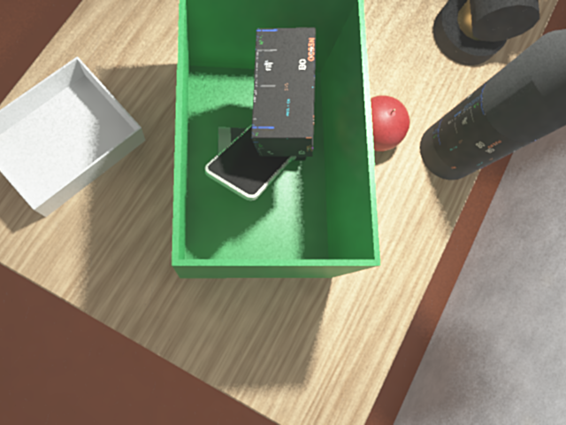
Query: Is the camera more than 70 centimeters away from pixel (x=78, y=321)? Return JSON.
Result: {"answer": true}
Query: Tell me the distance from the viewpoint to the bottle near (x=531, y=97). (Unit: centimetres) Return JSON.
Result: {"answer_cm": 46.7}
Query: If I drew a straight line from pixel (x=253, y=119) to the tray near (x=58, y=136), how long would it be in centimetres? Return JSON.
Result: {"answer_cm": 28.6}
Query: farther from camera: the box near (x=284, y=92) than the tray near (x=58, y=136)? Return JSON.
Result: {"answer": false}
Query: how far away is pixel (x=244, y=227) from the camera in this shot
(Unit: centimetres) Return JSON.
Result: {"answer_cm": 61.3}
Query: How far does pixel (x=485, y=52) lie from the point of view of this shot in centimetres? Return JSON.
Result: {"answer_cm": 69.6}
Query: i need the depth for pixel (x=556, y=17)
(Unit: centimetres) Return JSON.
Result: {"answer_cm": 167.2}
